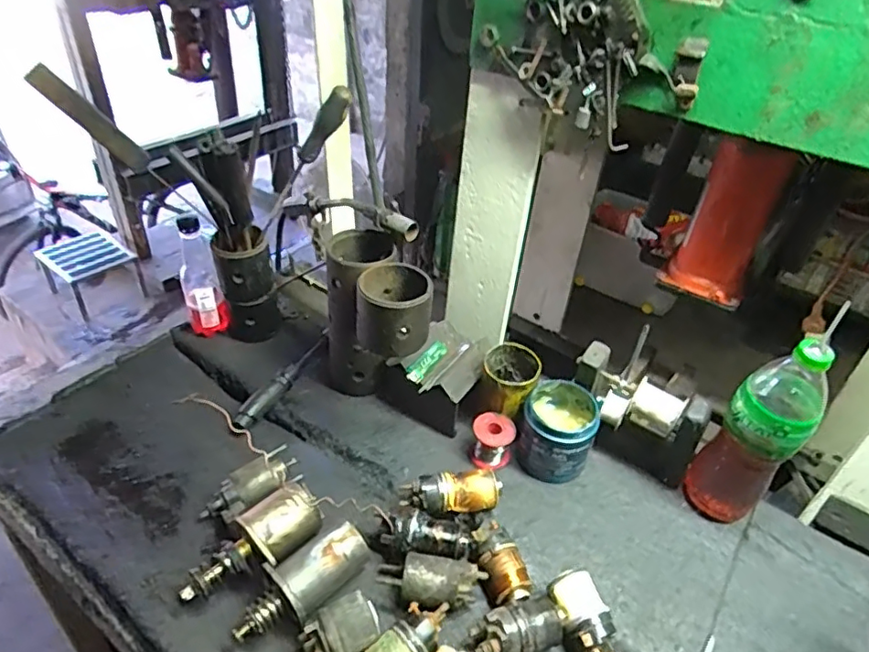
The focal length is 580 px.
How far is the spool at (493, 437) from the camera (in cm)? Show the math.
Edge pixels: (493, 412), (493, 470)
True size ≈ 7.7 cm
Size in pixels = 470 − 412 = 58 px
Distance = focal length × true size / size in pixels = 580 × 7.7 / 58 = 77.0 cm
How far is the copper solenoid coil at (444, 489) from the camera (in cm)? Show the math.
Edge pixels: (398, 495), (502, 486)
True size ≈ 12.4 cm
Size in pixels = √((502 − 398)² + (495 − 486)²) = 104 px
Distance = focal length × true size / size in pixels = 580 × 12.4 / 104 = 69.2 cm
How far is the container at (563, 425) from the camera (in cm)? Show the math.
Edge pixels: (557, 379), (557, 484)
True size ≈ 13.5 cm
Size in pixels = 484 − 379 = 105 px
Distance = focal length × true size / size in pixels = 580 × 13.5 / 105 = 74.6 cm
